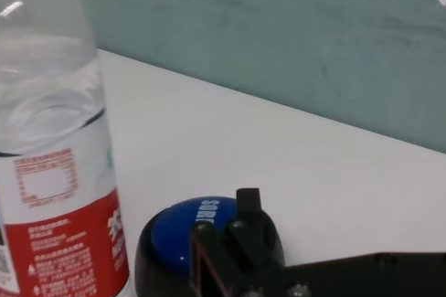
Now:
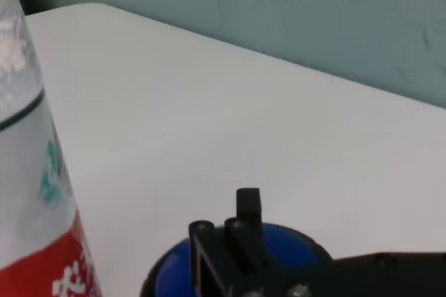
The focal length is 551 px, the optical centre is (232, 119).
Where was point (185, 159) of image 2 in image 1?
[143, 160]
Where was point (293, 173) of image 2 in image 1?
[230, 169]
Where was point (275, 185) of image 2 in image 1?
[217, 178]
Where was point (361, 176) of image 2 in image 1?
[280, 171]
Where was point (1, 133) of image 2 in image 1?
[92, 123]
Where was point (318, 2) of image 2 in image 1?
[243, 38]
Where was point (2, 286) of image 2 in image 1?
[84, 217]
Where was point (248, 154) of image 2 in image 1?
[193, 156]
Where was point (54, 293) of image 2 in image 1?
[108, 226]
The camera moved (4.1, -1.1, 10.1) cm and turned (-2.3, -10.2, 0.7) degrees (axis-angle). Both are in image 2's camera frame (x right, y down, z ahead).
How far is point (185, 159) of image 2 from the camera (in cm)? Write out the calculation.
Same point in image 1: (143, 160)
Lens distortion: small
With the camera's turn undone = (143, 160) rotated by (2.3, 10.2, -0.7) degrees = (242, 138)
Shift in x = 242 - 185 = 57 px
Pixels from centre = 242 - 232 = 10 px
Depth = (focal length * move right - pixels from centre * move ahead) / shift = (551 * 4.1 - 10 * 10.1) / 57 = (2259.1 - 101) / 57 = 2158.1 / 57 = 37.9 cm
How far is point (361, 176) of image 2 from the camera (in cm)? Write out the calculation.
Same point in image 1: (280, 171)
Lens distortion: small
With the camera's turn undone = (280, 171) rotated by (2.3, 10.2, -0.7) degrees = (382, 149)
Shift in y = 149 - 176 = -27 px
Pixels from centre = 149 - 119 = 30 px
Depth = (focal length * move down - pixels from centre * move ahead) / shift = (551 * (-1.1) - 30 * 10.1) / (-27) = (-606.1 - 303) / (-27) = -909.1 / (-27) = 33.7 cm
